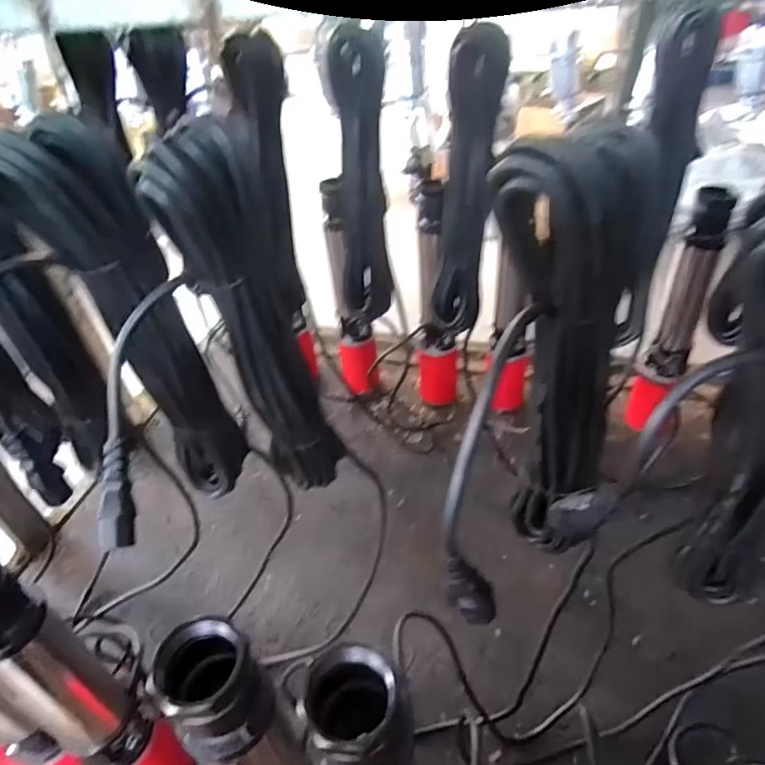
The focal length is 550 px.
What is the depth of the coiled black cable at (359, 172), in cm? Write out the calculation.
Opposite edges: (355, 25), (364, 319)
Physical size ≈ 36.3 cm
Apparent size = √((364 - 355)² + (319 - 25)²) = 294 px
Distance from the camera = focal length · physical size / apparent size = 550 · 36.3 / 294 = 67.9 cm
